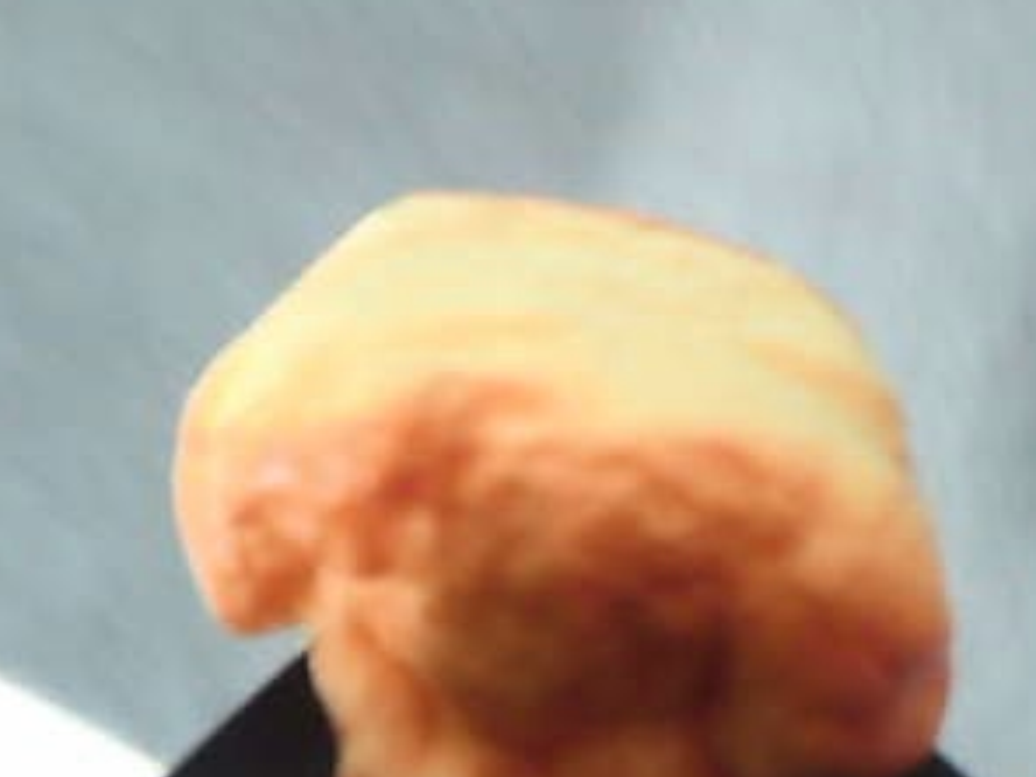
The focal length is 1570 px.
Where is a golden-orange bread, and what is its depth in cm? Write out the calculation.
Position in the image: (568, 477)
Edges: (336, 729), (926, 520)
Apparent size = √((926 − 336)² + (729 − 520)²) = 626 px
True size ≈ 3.5 cm
Distance from the camera = focal length × true size ÷ apparent size = 1570 × 3.5 ÷ 626 = 8.8 cm
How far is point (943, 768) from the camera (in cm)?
9.1
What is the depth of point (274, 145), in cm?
30.7
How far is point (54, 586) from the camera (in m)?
0.33
